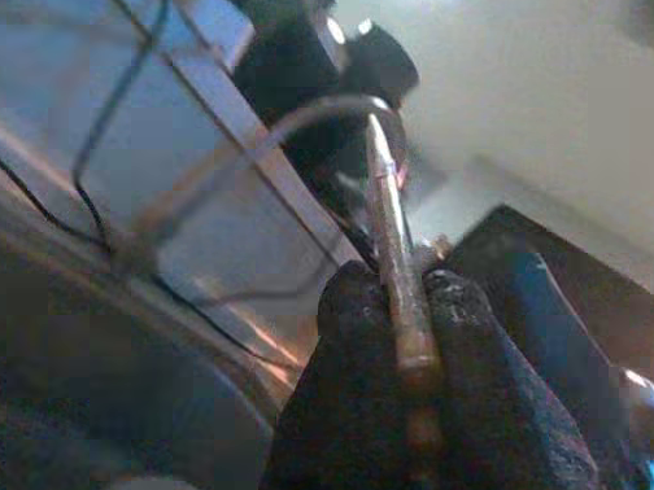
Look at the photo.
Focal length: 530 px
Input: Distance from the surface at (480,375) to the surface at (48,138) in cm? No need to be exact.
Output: 53 centimetres
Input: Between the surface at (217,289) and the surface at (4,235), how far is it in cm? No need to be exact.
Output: 30 centimetres
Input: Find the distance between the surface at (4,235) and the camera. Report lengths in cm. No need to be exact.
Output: 45 centimetres
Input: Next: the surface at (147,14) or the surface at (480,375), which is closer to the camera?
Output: the surface at (480,375)
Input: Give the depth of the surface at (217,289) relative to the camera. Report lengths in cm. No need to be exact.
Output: 71 centimetres
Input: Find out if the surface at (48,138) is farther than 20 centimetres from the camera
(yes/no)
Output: yes
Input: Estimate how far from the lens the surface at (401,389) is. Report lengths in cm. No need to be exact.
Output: 7 centimetres
